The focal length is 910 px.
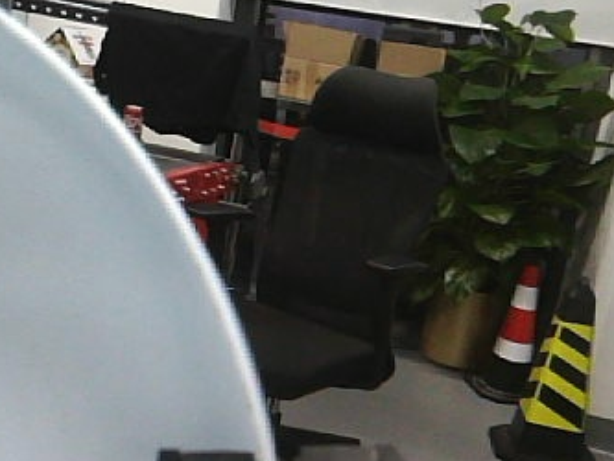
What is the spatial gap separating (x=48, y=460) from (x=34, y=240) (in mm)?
37

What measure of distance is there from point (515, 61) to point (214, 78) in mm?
1123

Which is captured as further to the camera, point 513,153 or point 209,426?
point 513,153

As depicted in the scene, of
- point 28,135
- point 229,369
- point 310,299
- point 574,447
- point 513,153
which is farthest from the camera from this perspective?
point 513,153

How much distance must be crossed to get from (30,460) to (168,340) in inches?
1.62

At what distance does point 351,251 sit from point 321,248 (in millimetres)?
82

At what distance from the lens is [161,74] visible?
268.3 cm

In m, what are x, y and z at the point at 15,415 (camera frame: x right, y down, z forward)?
(-0.050, 0.032, 0.155)

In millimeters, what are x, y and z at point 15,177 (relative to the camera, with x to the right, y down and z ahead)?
(-47, -8, 147)

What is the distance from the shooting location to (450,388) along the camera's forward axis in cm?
331.5

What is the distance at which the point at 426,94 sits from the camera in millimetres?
2351

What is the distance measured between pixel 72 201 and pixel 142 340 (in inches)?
0.96

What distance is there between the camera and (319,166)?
8.048ft

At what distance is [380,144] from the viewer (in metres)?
2.41

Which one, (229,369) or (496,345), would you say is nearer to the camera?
(229,369)

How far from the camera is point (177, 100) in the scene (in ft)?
8.84

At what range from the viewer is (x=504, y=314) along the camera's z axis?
340.6 centimetres

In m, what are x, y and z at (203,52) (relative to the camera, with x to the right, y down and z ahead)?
(-0.294, -0.509, 2.642)

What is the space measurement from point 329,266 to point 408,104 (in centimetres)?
45.9

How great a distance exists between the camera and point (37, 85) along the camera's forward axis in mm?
135

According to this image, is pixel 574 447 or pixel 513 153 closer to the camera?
pixel 574 447

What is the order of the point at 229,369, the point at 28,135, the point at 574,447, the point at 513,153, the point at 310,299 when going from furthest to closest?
the point at 513,153, the point at 574,447, the point at 310,299, the point at 28,135, the point at 229,369

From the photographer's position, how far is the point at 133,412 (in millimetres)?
143
